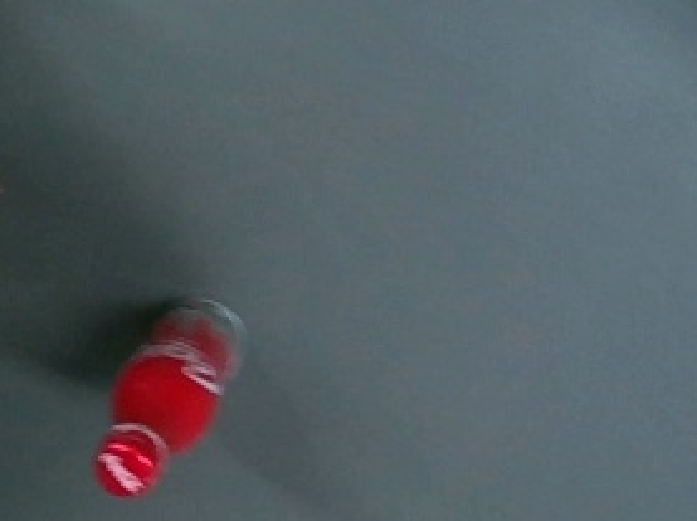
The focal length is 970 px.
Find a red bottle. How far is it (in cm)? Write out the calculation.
Location: (169, 386)
Edges: (119, 375), (212, 421)
Span in the image = √((212 − 119)² + (421 − 375)²) = 104 px
True span ≈ 5.2 cm
Distance = focal length × true span / span in the image = 970 × 5.2 / 104 = 48.5 cm
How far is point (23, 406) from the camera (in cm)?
62.9
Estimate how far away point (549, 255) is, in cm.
57.4
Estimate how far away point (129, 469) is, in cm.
42.7
